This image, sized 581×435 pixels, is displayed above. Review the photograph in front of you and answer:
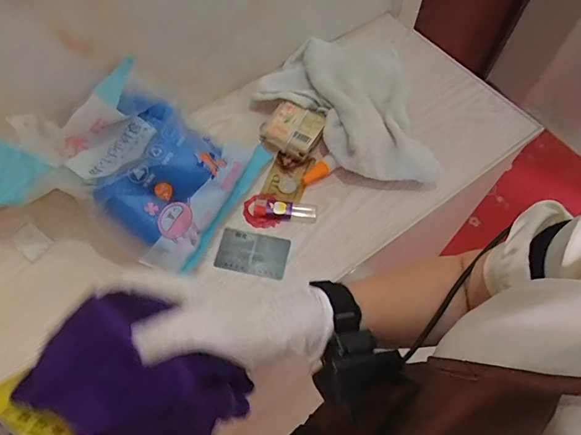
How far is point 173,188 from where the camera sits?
1.619 ft

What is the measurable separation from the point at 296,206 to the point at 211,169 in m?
0.12

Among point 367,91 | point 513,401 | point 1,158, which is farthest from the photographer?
point 367,91

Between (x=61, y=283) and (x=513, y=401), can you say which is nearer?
(x=513, y=401)

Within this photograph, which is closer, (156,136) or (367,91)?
(156,136)

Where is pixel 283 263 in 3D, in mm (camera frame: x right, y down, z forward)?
(-8, 56, 519)

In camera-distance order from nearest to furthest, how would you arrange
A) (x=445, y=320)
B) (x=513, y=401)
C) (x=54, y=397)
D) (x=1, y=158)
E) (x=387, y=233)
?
(x=513, y=401) → (x=54, y=397) → (x=445, y=320) → (x=1, y=158) → (x=387, y=233)

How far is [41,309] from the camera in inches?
19.46

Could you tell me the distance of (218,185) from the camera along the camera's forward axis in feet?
1.68

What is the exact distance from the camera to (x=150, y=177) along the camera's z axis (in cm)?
47.0

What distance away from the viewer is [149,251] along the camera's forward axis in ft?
1.58

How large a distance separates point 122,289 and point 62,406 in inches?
3.06

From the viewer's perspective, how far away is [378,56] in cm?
64.7

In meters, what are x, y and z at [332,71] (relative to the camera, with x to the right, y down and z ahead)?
(0.064, -0.222, 0.648)

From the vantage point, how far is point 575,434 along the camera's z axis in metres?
0.20

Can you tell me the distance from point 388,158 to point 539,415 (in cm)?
39.5

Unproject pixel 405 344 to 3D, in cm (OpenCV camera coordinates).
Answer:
(10.4, 11.5, 38.6)

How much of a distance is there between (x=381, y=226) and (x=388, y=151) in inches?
3.90

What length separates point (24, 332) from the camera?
481 millimetres

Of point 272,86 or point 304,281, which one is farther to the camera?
point 272,86

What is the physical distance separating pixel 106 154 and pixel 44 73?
0.383ft

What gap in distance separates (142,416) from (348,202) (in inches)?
14.66

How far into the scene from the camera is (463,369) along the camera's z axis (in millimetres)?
260
